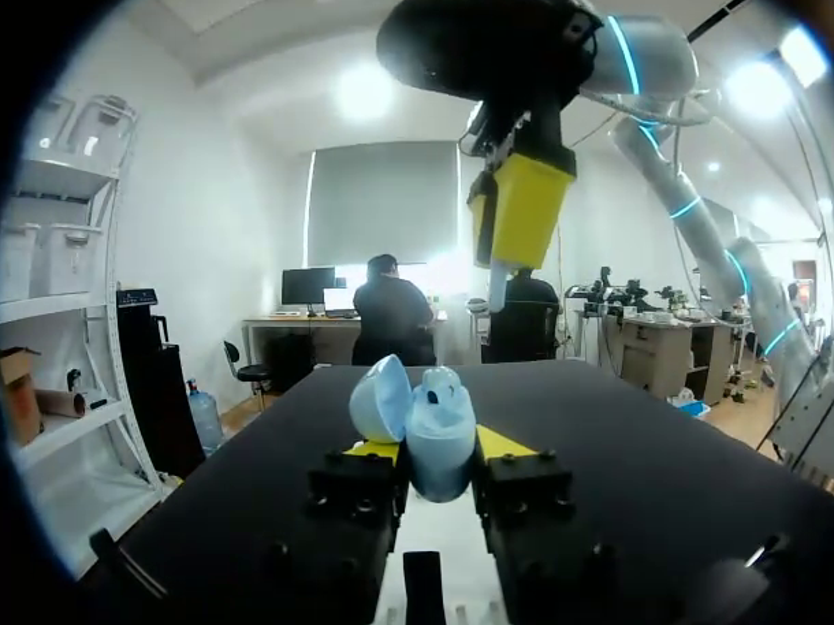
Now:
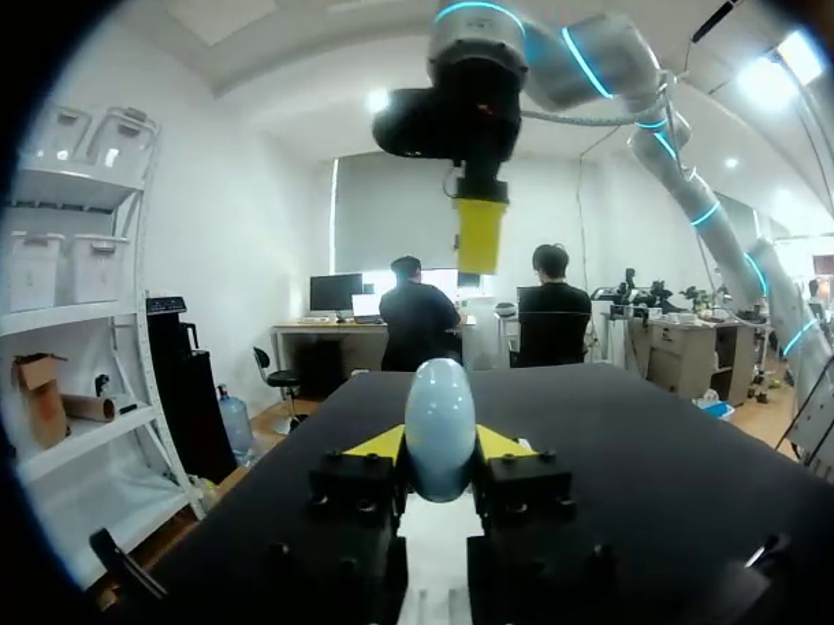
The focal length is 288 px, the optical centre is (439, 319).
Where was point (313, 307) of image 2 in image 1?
[285, 300]
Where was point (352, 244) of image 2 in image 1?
[326, 238]
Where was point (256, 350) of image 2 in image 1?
[226, 344]
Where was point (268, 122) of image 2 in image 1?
[247, 112]
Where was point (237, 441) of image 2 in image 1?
[207, 437]
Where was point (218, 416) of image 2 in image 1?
[187, 411]
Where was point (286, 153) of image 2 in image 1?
[263, 144]
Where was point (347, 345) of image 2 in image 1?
[319, 339]
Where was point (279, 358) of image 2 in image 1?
[249, 353]
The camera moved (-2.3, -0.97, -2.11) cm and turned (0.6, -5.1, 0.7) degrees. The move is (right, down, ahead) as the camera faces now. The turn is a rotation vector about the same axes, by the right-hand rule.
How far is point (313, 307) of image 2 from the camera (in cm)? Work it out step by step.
In image 1: (285, 300)
Lens distortion: too large to triangulate
Estimated depth ≈ 251.1 cm
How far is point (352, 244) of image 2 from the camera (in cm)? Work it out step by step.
In image 1: (326, 238)
Lens distortion: too large to triangulate
Estimated depth ≈ 274.6 cm
